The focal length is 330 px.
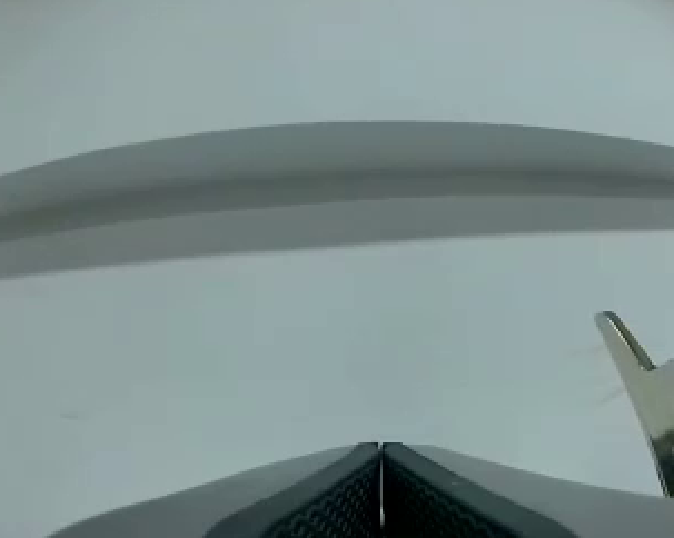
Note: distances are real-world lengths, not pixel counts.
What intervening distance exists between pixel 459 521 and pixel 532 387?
609 mm

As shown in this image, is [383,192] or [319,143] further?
[383,192]

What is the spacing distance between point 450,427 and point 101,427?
2.089ft

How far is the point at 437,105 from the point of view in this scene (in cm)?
55.3

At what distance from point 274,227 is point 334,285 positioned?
166 mm

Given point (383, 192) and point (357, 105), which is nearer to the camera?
point (357, 105)

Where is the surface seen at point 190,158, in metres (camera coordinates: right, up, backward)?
(-0.276, 0.205, -0.596)

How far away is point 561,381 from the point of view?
54.7 cm

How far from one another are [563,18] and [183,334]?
123.2cm

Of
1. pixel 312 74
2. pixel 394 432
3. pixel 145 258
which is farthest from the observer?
pixel 145 258

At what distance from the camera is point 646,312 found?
23.09 inches

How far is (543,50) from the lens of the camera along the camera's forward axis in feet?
2.06

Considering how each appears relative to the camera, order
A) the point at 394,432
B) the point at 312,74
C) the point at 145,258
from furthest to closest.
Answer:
the point at 145,258 > the point at 312,74 > the point at 394,432

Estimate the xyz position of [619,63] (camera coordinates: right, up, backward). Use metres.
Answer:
(0.746, 0.572, -0.639)

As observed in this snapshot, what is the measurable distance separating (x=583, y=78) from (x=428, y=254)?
1.901 ft

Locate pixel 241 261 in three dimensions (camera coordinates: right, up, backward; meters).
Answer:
(-0.182, 0.015, -0.632)

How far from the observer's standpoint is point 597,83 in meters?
0.60

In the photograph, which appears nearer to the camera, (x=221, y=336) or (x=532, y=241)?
(x=221, y=336)

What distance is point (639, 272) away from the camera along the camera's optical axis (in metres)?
0.62

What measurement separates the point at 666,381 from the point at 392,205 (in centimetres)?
55.8

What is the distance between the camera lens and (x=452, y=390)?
549mm

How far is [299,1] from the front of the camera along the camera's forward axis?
0.67 m

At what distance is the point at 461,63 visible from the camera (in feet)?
1.96
